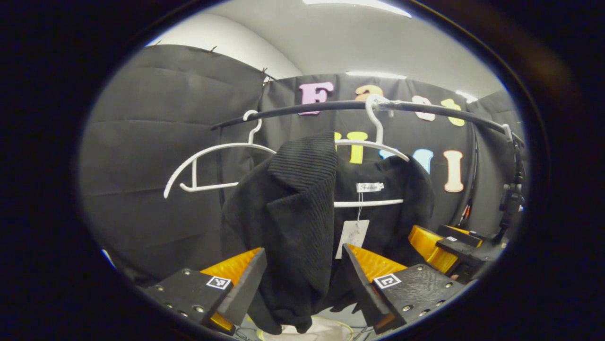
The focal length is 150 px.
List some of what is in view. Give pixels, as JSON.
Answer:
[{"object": "rail", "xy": [425, 110]}, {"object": "white hanger", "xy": [377, 144]}]

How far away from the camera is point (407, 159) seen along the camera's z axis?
0.23 metres

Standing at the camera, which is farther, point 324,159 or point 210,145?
point 210,145

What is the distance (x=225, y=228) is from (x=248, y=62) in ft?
5.15

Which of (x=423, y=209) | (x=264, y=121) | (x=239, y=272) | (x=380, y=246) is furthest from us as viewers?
(x=264, y=121)

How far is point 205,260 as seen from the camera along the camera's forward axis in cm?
70.2

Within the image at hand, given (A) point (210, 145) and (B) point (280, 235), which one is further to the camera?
(A) point (210, 145)

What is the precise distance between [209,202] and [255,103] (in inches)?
38.36

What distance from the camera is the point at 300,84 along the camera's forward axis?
3.687 ft

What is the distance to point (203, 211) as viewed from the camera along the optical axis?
0.75 meters

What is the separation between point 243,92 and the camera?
100.8cm

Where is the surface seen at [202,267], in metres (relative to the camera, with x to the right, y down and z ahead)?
(-0.695, 0.749, 0.666)

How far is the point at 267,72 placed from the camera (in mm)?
1237

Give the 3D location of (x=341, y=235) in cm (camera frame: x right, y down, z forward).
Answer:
(6.9, 12.5, 24.0)

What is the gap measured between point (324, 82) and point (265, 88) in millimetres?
559

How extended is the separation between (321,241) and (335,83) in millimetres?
1300

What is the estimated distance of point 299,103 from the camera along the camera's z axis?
1120 mm

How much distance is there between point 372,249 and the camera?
24.7 centimetres
